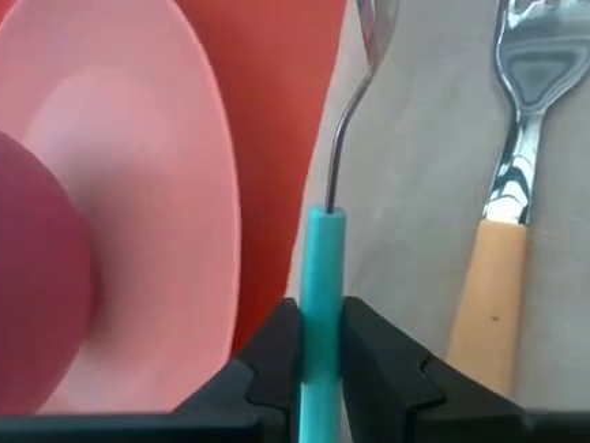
[request] If someone wants the gripper to back off from the cream-handled fork at pixel <551, 34>, which way, left or right, should they move it in the camera's view?
[reply] Left
[request] Mirror the photo across its vertical centre line. From the teal handle at pixel <320, 300>, which way is the cream-handled fork at pixel <551, 34> now, left or right?
[reply] Left
